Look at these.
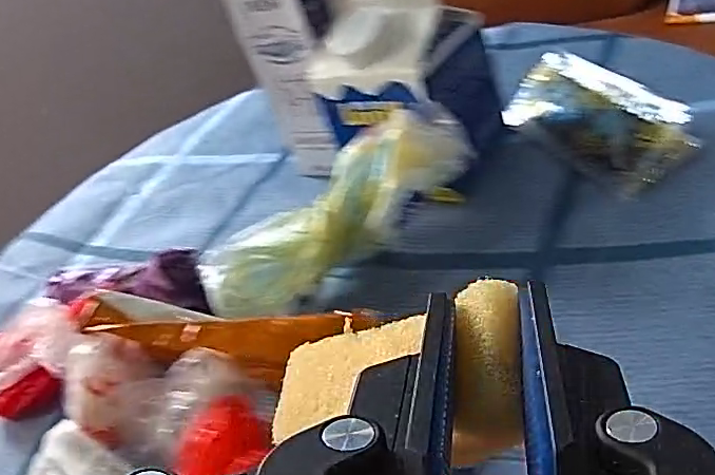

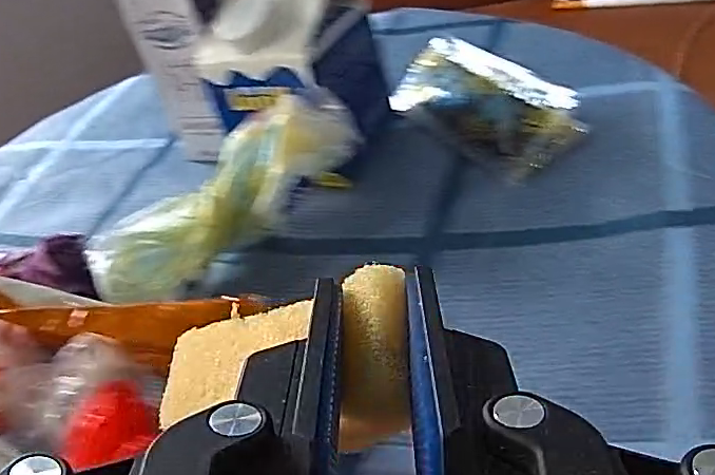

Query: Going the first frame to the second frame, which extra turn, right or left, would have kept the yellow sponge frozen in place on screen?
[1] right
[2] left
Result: 2
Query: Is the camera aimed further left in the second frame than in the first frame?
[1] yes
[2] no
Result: 2
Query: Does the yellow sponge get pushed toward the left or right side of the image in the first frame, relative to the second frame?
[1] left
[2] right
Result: 2
